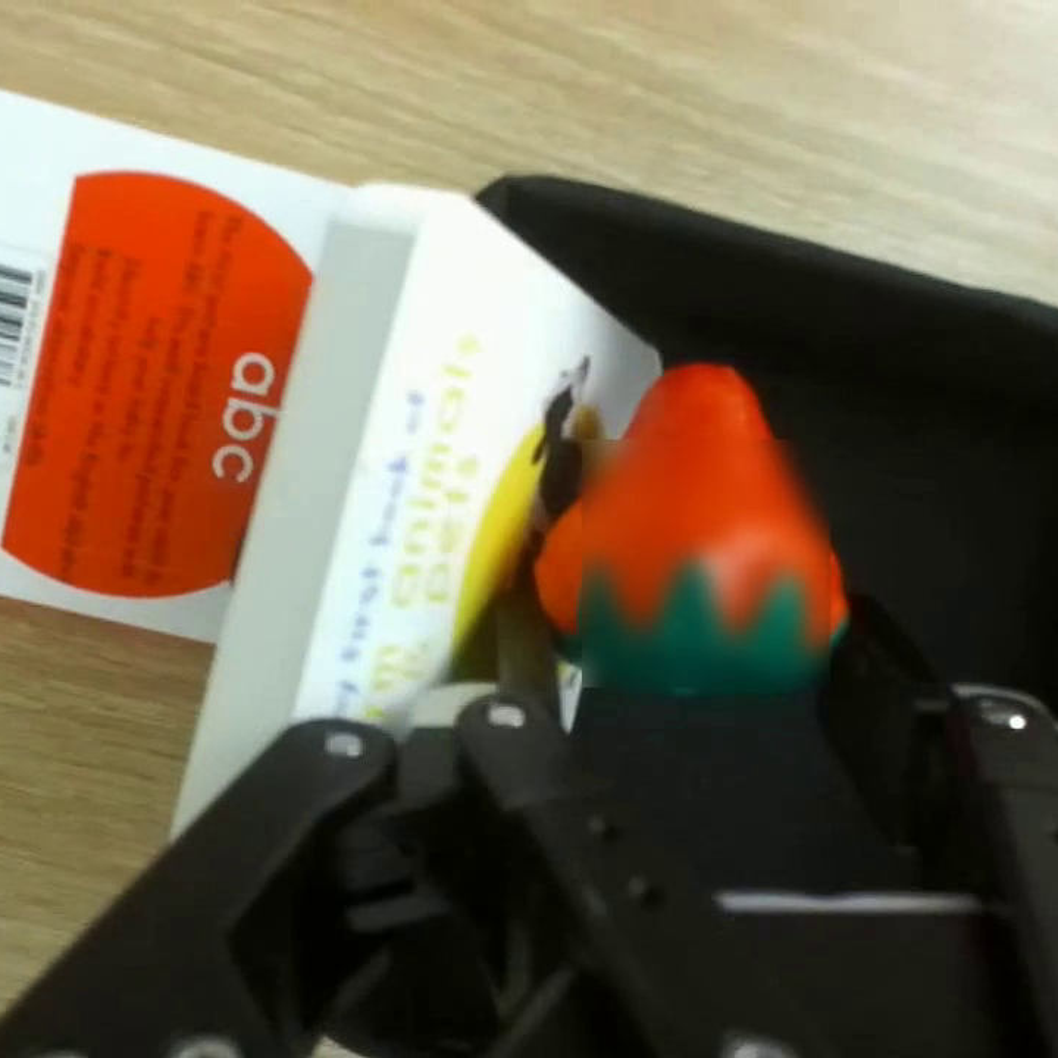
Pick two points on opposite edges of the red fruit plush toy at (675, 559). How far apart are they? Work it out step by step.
Actual size ≈ 4.0 cm
Opposite edges: (553, 624), (805, 491)
Size in the image = sqrt((805 - 553)^2 + (624 - 491)^2) = 285 px
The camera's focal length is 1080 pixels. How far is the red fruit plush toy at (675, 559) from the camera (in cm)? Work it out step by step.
Distance = focal length * actual size / size in the image = 1080 * 4.0 / 285 = 15.2 cm
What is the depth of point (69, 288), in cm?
19.5
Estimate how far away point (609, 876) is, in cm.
9.1
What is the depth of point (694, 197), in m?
0.223
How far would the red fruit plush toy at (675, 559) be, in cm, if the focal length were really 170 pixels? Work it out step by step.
Distance = focal length * actual size / size in the image = 170 * 4.0 / 285 = 2.4 cm
